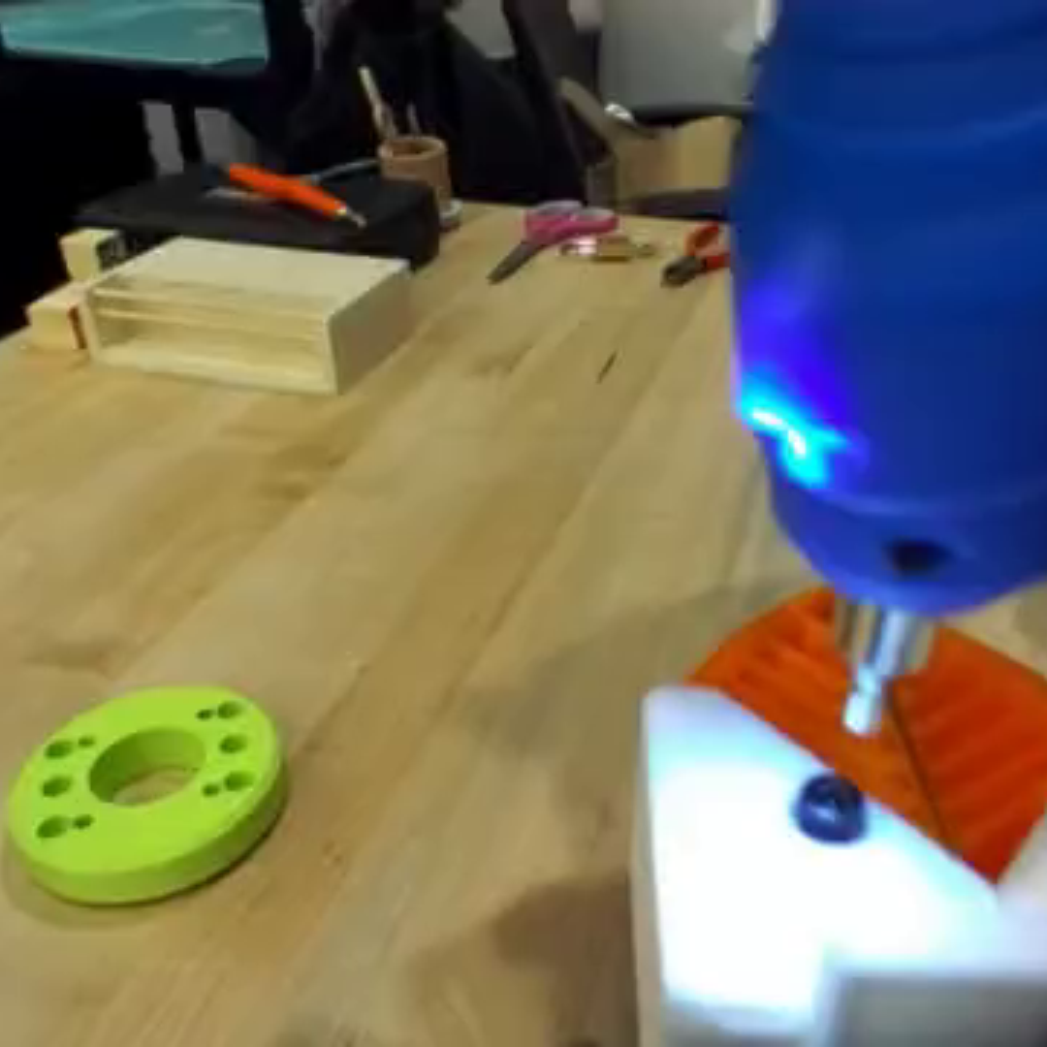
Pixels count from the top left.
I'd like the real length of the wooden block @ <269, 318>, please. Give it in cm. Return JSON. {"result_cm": 20.7}
